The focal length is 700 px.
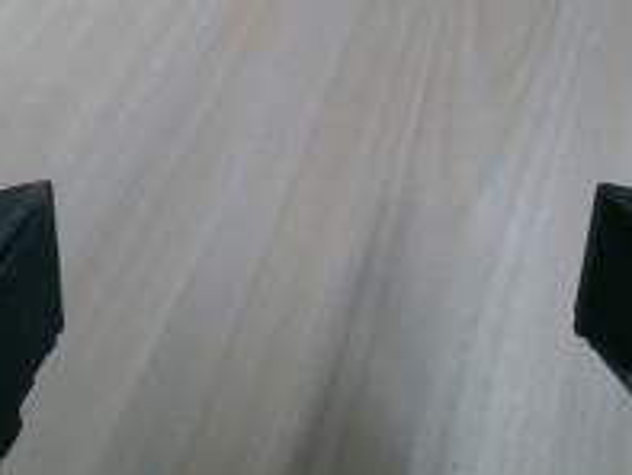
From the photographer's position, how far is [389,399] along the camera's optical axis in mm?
142

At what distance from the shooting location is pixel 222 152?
0.514ft

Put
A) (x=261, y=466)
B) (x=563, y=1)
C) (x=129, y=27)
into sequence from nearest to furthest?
(x=261, y=466) → (x=129, y=27) → (x=563, y=1)

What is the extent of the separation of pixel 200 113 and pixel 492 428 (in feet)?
0.301

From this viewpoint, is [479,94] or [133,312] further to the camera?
[479,94]

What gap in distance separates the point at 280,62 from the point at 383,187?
41mm

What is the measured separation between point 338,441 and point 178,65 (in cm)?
9.2

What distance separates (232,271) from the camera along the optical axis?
0.479ft

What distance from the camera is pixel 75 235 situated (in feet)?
0.468

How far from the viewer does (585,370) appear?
5.99 inches

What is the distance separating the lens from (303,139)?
0.162 metres

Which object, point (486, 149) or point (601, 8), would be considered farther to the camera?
point (601, 8)

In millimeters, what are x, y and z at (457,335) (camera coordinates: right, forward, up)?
(29, 150, -20)

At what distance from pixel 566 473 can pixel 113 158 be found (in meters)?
0.113

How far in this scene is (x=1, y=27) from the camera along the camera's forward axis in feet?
0.519

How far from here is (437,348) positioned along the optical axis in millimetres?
148

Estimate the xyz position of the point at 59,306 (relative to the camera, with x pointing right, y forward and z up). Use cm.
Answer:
(-3.3, 8.7, -0.9)

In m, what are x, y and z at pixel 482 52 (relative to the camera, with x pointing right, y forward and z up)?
(0.043, 0.182, 0.048)

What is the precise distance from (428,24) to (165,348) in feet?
0.355

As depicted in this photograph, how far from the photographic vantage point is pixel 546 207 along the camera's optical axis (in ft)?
0.548

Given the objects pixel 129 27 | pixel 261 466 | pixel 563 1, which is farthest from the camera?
pixel 563 1

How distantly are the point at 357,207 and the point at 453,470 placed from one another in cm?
5.7
